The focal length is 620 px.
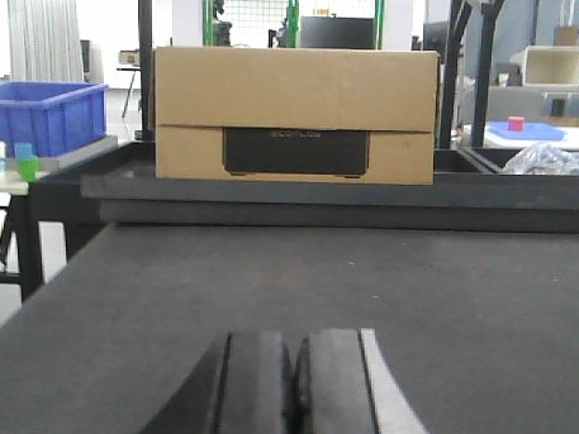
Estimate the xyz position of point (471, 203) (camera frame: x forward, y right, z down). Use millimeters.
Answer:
(1020, 293, -23)

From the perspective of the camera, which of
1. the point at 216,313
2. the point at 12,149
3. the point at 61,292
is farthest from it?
the point at 12,149

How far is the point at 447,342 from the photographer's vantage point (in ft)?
2.19

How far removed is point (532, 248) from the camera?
955 mm

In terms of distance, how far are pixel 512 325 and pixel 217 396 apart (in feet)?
2.20

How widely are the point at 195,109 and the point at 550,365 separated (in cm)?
64.8

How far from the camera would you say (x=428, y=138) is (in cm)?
102.4

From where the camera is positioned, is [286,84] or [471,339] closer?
[471,339]

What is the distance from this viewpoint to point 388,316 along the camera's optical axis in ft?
2.37

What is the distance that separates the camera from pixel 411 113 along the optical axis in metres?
1.01

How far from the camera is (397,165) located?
3.390 ft

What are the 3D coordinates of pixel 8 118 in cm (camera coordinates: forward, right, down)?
(156.4, -70.3, -24.8)

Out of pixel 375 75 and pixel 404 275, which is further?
pixel 375 75

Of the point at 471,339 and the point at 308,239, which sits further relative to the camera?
the point at 308,239

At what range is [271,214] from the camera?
1.04m

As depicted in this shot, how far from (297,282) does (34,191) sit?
2.764ft

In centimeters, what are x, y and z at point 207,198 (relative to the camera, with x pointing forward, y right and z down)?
(102.7, -13.5, -3.1)

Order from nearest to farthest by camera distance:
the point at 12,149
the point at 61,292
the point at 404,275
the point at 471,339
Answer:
the point at 471,339, the point at 61,292, the point at 404,275, the point at 12,149

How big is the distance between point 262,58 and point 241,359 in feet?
3.09

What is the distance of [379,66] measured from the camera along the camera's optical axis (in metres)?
1.00

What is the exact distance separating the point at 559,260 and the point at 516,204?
0.445ft

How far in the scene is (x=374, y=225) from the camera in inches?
40.96

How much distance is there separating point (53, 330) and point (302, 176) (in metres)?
0.49
